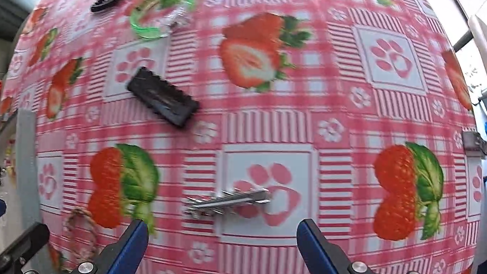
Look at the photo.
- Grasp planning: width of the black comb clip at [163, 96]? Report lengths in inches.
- 1.2 inches
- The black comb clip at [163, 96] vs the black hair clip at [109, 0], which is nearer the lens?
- Going with the black comb clip.
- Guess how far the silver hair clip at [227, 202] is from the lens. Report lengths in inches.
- Approximately 6.1 inches.
